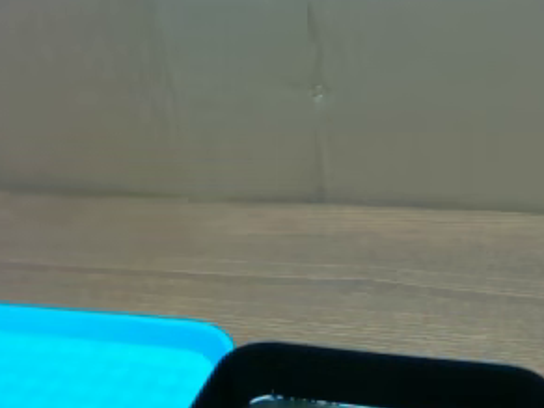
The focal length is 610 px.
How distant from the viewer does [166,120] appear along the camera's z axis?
67.5 cm

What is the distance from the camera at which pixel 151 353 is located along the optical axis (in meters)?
0.434

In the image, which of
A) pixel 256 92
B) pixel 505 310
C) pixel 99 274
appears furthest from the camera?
pixel 256 92

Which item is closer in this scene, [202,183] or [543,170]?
[543,170]

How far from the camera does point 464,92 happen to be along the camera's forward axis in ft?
1.845

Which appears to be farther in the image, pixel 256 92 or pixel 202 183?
pixel 202 183

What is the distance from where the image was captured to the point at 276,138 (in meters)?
0.645

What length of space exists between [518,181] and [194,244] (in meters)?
0.326

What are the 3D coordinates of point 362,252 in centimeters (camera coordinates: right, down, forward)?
(8.4, 4.4, 54.7)

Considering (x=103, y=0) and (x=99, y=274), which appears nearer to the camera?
(x=99, y=274)

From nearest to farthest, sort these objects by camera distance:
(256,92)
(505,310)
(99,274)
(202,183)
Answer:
1. (505,310)
2. (99,274)
3. (256,92)
4. (202,183)

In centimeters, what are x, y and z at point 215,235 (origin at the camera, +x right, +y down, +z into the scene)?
(-5.3, 3.1, 60.5)

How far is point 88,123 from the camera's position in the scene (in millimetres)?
708

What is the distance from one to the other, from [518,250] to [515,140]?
0.115 metres

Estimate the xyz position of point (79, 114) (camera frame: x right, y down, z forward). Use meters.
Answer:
(-0.208, -0.098, 0.706)

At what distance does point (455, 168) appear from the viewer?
0.597 m

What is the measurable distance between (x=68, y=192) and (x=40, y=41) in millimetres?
172

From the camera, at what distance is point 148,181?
0.717 meters

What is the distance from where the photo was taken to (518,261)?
1.640 ft

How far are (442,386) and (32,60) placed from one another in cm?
56.6

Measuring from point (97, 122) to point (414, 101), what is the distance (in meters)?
0.349

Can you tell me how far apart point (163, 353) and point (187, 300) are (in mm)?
71

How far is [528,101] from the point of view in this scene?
21.55 inches
